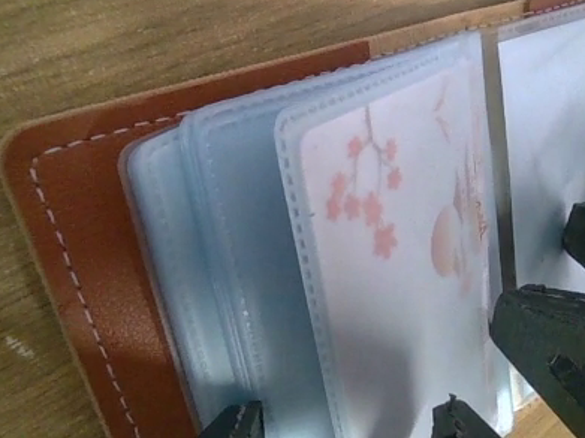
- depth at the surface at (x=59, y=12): 7.8 centimeters
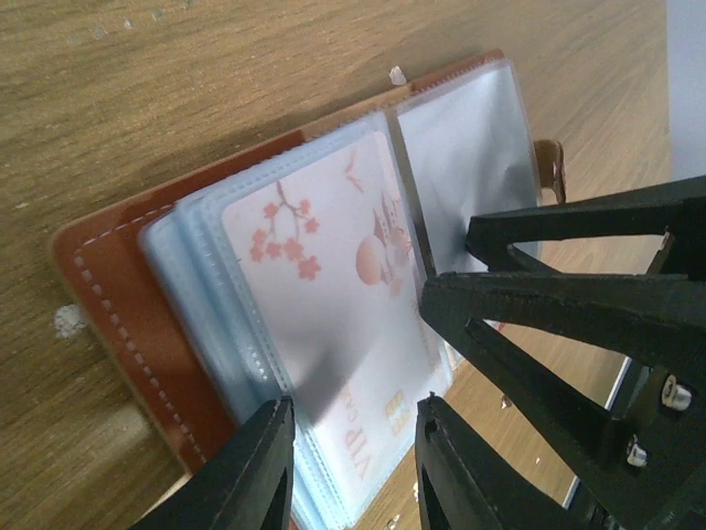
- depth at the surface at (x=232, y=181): 8.6 centimeters
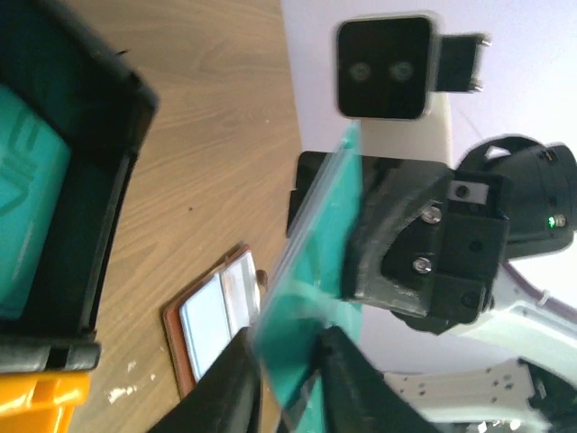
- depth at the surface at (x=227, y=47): 39.7 centimeters
